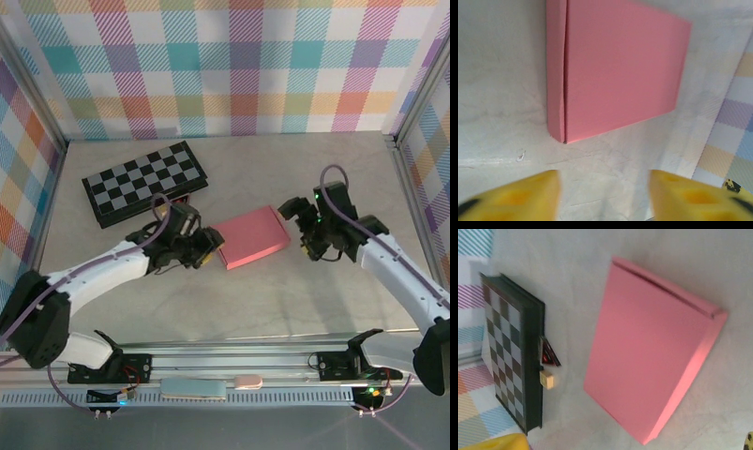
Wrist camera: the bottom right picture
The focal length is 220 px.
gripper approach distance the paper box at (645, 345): 15.1 cm
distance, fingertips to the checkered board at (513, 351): 44.2 cm
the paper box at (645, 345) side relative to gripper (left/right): right
